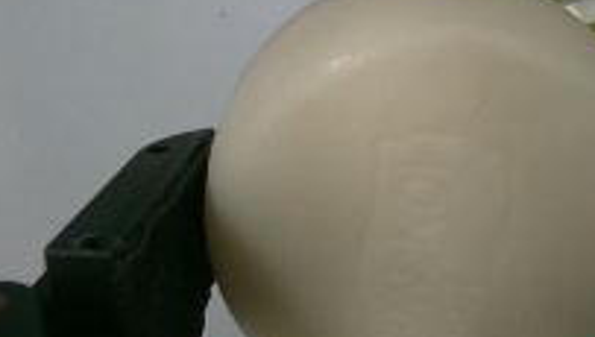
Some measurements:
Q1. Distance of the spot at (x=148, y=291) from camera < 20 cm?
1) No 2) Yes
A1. 2

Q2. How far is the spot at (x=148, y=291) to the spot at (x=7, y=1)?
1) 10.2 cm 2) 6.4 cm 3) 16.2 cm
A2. 3

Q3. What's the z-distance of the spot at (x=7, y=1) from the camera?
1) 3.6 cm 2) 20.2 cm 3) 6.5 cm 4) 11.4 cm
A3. 2

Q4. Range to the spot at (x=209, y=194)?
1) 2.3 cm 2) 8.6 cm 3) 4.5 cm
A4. 2

